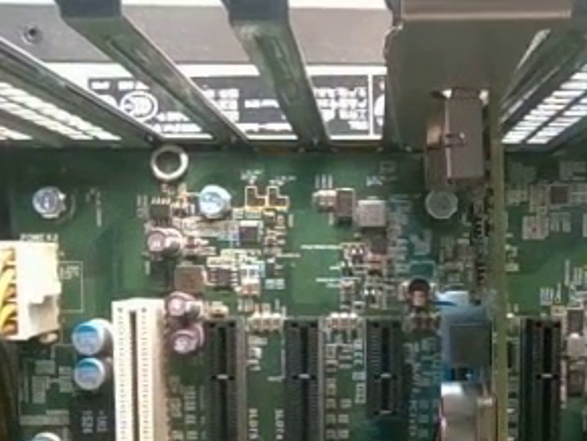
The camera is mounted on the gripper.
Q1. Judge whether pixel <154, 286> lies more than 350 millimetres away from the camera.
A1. No

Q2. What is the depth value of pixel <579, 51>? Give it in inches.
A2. Approximately 4.3 inches

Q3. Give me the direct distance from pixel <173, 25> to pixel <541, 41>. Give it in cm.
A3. Approximately 13.0 centimetres

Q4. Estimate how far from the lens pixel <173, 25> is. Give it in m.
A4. Approximately 0.221 metres

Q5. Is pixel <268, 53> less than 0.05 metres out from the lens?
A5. No

